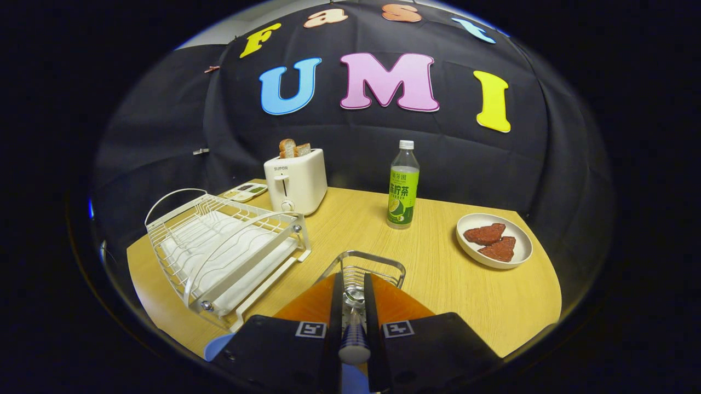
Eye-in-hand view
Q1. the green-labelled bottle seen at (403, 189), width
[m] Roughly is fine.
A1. 0.06 meters

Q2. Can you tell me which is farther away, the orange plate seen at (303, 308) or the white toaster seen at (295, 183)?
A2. the white toaster

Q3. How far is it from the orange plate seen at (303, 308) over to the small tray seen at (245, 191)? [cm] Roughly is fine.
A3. 63 centimeters

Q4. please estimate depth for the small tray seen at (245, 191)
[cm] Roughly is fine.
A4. 58 centimeters

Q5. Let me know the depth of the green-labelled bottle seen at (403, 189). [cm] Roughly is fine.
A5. 34 centimeters

